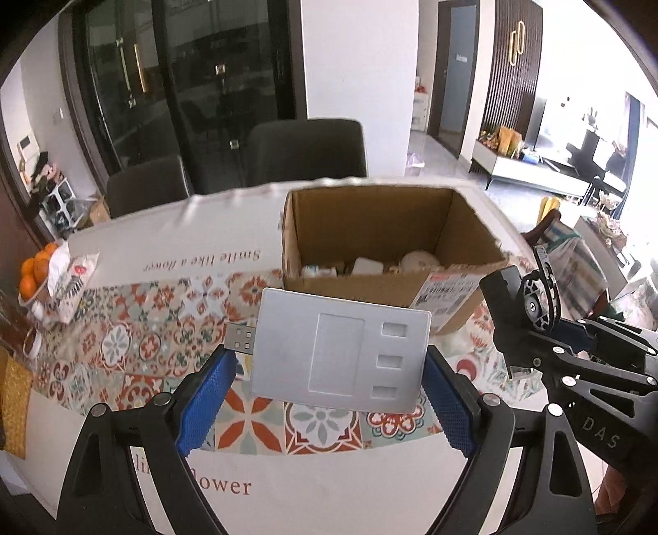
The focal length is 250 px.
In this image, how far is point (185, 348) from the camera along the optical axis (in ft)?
1.081

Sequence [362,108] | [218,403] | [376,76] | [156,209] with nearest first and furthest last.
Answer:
[218,403] < [156,209] < [376,76] < [362,108]

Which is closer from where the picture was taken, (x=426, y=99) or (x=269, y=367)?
(x=269, y=367)

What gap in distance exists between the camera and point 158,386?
287 millimetres

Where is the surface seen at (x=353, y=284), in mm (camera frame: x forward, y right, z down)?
(221, 24, 4)

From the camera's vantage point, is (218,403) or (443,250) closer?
(218,403)

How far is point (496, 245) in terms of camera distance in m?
0.232

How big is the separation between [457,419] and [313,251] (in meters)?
0.333

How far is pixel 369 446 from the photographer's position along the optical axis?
0.245m

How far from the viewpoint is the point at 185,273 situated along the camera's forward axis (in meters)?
0.425

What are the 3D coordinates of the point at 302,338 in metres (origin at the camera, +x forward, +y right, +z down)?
(0.102, -0.010, 0.024)

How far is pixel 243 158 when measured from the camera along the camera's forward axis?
1399 millimetres

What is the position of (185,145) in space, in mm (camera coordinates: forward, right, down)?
(1240, -879, -843)

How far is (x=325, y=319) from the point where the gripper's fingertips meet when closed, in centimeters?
3.3

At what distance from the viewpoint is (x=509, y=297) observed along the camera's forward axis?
11.9 centimetres

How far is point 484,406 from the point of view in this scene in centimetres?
6.5

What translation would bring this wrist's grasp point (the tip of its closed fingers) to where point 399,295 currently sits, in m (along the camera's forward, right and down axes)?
(0.109, 0.071, -0.020)

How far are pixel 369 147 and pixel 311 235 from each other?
123.2 cm

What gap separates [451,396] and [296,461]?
0.808 ft

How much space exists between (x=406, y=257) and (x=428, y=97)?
3547 millimetres

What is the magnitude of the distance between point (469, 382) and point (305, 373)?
6.6 centimetres

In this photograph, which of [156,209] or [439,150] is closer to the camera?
[156,209]

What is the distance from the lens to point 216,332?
348mm

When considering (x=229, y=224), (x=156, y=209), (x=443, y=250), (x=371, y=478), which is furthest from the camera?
(x=156, y=209)

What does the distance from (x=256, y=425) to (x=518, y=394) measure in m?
0.364

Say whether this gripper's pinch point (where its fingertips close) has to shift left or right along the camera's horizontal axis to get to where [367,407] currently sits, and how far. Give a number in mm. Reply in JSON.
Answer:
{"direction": "right", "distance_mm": 18}

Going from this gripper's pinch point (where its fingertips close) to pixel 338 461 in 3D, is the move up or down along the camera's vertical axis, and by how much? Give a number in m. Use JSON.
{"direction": "down", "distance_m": 0.173}
